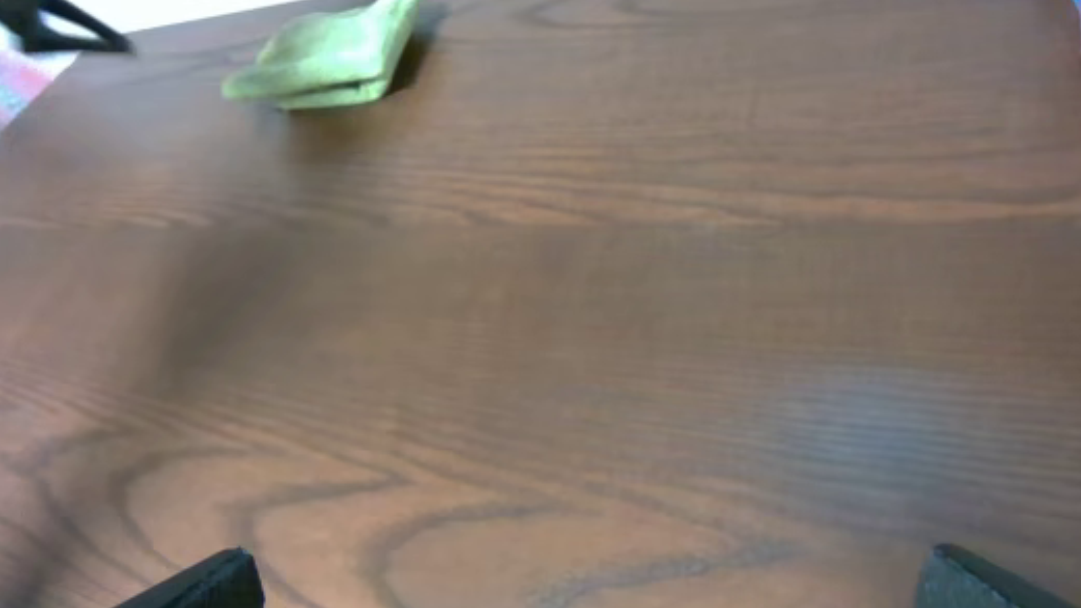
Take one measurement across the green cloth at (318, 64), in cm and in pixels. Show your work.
Actual span ≈ 17.8 cm
Opposite edges: (226, 96), (412, 33)
Span in the image = √((412 - 226)² + (96 - 33)²) = 196 px
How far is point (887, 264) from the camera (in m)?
0.332
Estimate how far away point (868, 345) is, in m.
0.312
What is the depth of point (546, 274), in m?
0.401
